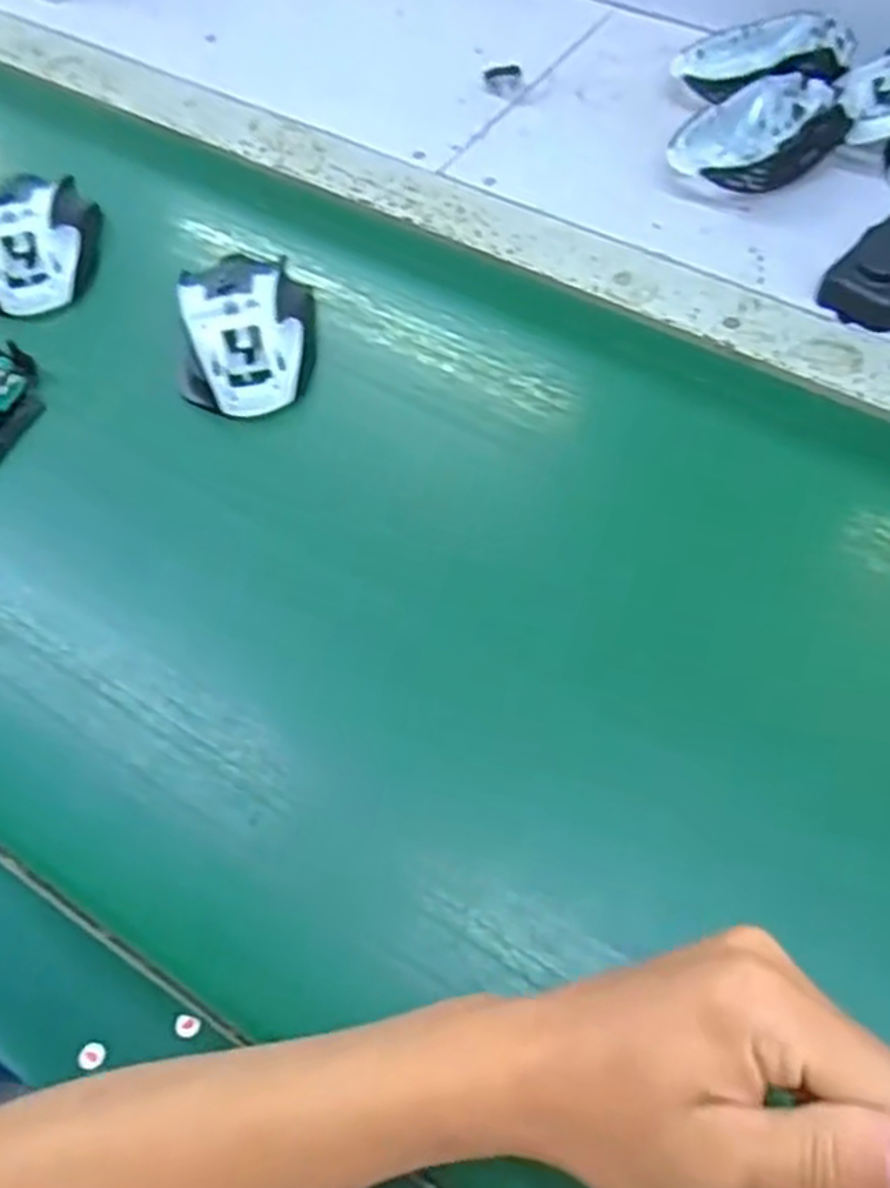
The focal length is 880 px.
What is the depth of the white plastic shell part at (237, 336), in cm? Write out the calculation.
Edge pixels: (239, 253), (240, 420)
Physical span ≈ 9.2 cm
Apparent span = √((240 - 239)² + (420 - 253)²) = 167 px
Depth = focal length · physical span / apparent span = 880 · 9.2 / 167 = 48.5 cm
